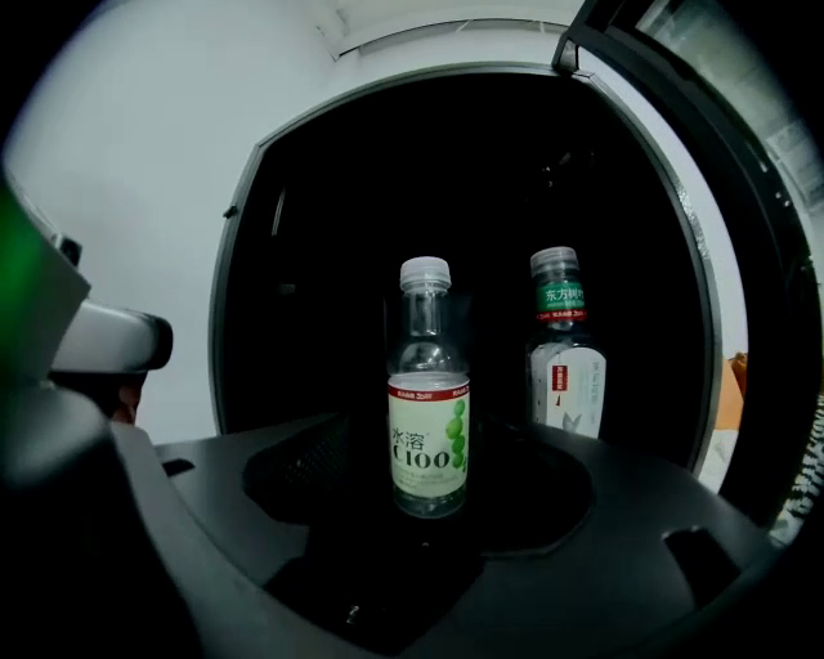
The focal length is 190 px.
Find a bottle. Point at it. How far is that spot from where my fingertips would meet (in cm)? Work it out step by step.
Where the fingertips would meet: pixel (399, 413), depth ≈ 10.7 cm
Bottle: pixel (428, 371), depth ≈ 12.7 cm
Forward = object depth − fingertip depth = 12.7 − 10.7 = 2.0 cm
Right of the fingertips ≈ 1.8 cm
Down from the fingertips ≈ -2.1 cm
Distance = √(forward² + right² + down²) = √(2.0² + 1.8² + (-2.1)²) = 3.4 cm
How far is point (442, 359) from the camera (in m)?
0.128
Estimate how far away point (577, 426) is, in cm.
10.0
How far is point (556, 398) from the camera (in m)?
0.109
